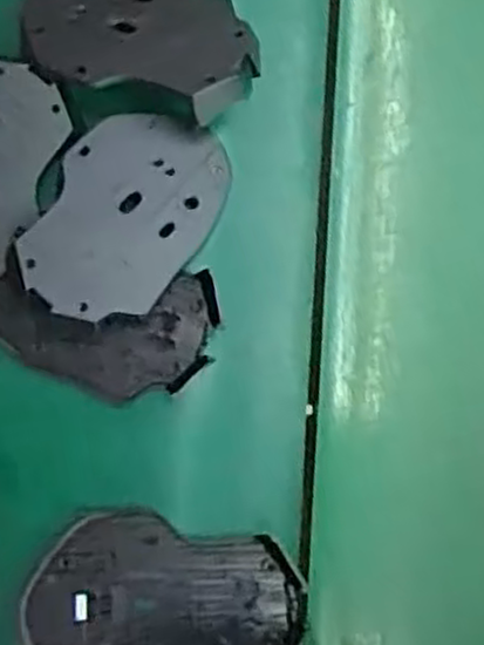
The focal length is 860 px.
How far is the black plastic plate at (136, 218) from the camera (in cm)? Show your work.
Edges: (178, 121), (69, 317)
Real span ≈ 10.2 cm
Span in pixels = sqrt((178 - 69)^2 + (317 - 121)^2) = 224 px
Distance = focal length * real span / span in pixels = 860 * 10.2 / 224 = 39.2 cm
